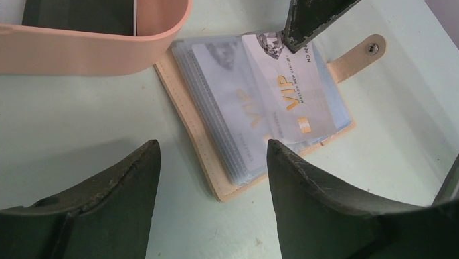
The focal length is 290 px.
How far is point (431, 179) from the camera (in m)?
0.284
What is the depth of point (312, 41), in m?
0.254
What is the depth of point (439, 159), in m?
0.306
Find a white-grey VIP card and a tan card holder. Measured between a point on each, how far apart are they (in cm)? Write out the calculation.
White-grey VIP card: at (286, 72), depth: about 21.9 cm
Tan card holder: at (365, 59), depth: about 23.4 cm
Gap in the image plane: about 7.0 cm
Depth gap = 23.4 - 21.9 = 1.5 cm
Distance = sqrt(gap in the image plane^2 + depth gap^2) = sqrt(7.0^2 + 1.5^2) = 7.2 cm
